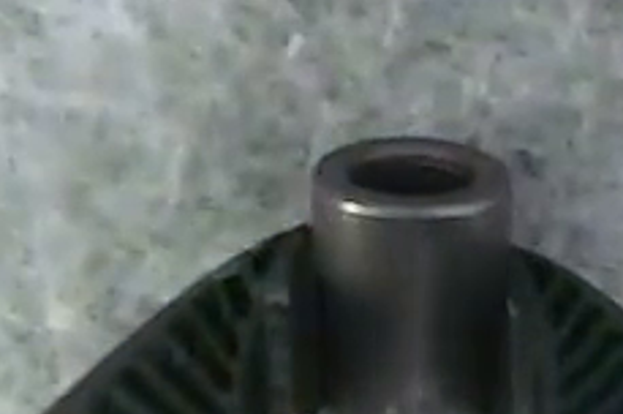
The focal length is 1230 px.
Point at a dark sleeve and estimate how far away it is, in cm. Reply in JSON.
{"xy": [403, 355], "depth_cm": 11.0}
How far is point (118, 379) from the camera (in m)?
0.102
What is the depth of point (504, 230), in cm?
11.2
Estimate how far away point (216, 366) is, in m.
0.106
